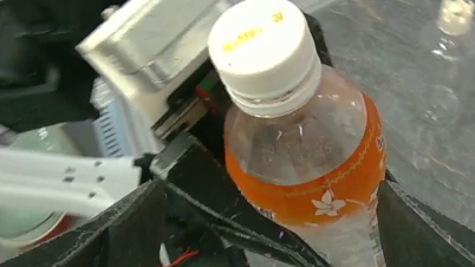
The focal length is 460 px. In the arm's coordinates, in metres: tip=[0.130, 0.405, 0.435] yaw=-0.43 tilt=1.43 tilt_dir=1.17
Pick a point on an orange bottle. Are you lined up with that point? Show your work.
Orange bottle: at (306, 152)
Going straight down, the gripper lands at: (287, 226)
Error right in the picture ≈ 0.011 m
Error up in the picture ≈ 0.015 m
Picture right, in the arm's axes = (cos(yaw), sin(yaw)) = (cos(-0.43), sin(-0.43)) = (0.909, -0.417)
Picture up, in the arm's axes = (-sin(yaw), cos(yaw)) = (0.417, 0.909)
Move = error right * picture right + error up * picture up = 0.011 * (0.909, -0.417) + 0.015 * (0.417, 0.909) = (0.016, 0.009) m
Target = tip + move = (0.130, 0.405) + (0.016, 0.009) = (0.146, 0.414) m
Distance to move = sqrt(0.016^2 + 0.009^2) = 0.018 m
Lined up (within 0.02 m)? 0.018 < 0.02, so yes
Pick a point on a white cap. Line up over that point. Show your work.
White cap: at (261, 49)
Going straight down, the gripper lands at: (287, 226)
Error right in the picture ≈ 0.004 m
Error up in the picture ≈ 0.026 m
Picture right, in the arm's axes = (cos(yaw), sin(yaw)) = (cos(-0.43), sin(-0.43)) = (0.909, -0.417)
Picture up, in the arm's axes = (-sin(yaw), cos(yaw)) = (0.417, 0.909)
Move = error right * picture right + error up * picture up = 0.004 * (0.909, -0.417) + 0.026 * (0.417, 0.909) = (0.014, 0.022) m
Target = tip + move = (0.130, 0.405) + (0.014, 0.022) = (0.144, 0.427) m
Distance to move = sqrt(0.014^2 + 0.022^2) = 0.026 m
Lined up before the move (within 0.02 m)? 0.026 >= 0.02, so no
